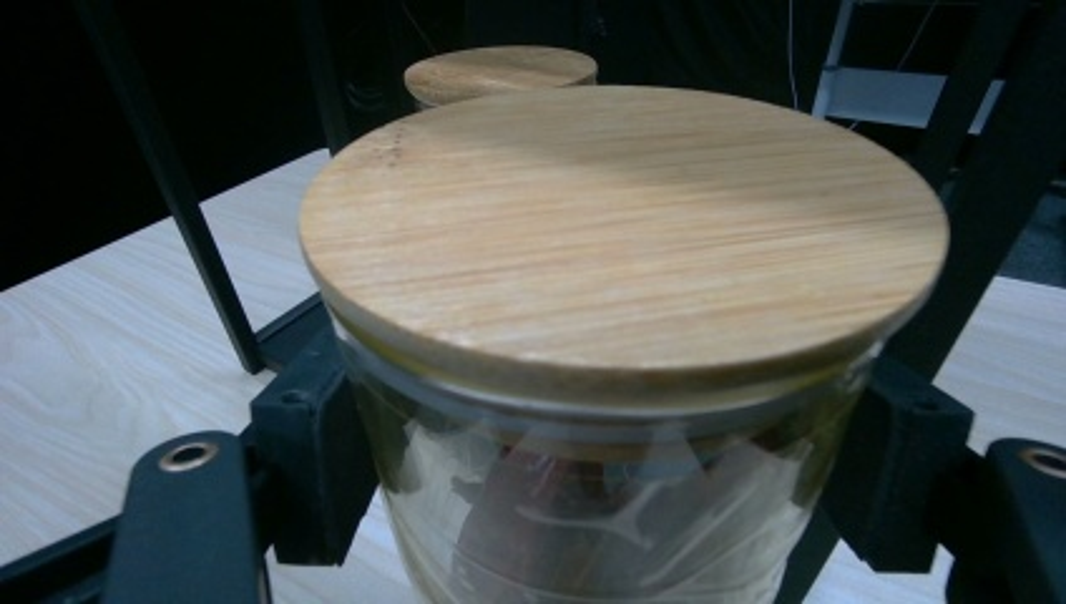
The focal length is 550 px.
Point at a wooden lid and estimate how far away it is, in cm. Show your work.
Pixel: (587, 245)
Edges: (302, 231), (940, 261)
Apparent size = √((940 - 302)² + (261 - 231)²) = 639 px
True size ≈ 6.3 cm
Distance = focal length × true size / apparent size = 550 × 6.3 / 639 = 5.4 cm
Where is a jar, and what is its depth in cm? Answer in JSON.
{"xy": [624, 265], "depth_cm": 5.2}
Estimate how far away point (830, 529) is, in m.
0.142
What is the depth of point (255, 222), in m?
0.482
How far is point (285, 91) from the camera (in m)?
1.377
